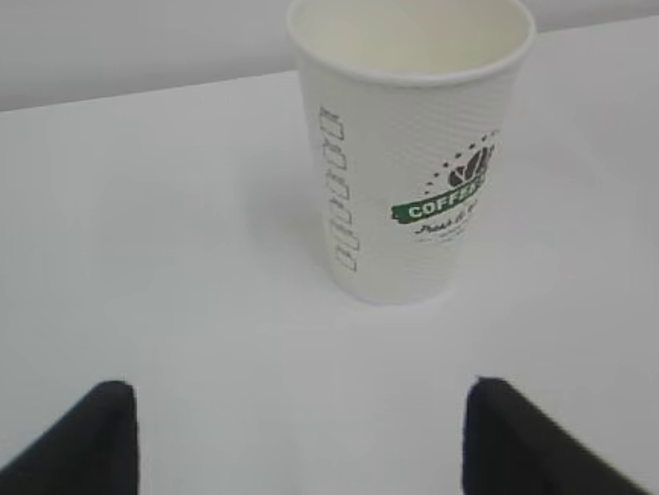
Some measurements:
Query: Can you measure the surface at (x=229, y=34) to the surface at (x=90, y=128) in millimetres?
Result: 109 millimeters
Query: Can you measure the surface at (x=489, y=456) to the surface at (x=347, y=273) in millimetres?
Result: 215 millimeters
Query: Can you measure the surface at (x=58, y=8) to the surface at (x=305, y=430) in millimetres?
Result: 302 millimeters
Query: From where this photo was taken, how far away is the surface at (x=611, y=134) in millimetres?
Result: 417 millimeters
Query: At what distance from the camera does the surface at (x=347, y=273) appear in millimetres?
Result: 320 millimeters
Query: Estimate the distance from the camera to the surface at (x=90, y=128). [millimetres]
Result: 434 millimeters
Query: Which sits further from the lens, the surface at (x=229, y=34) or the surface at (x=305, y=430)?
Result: the surface at (x=229, y=34)
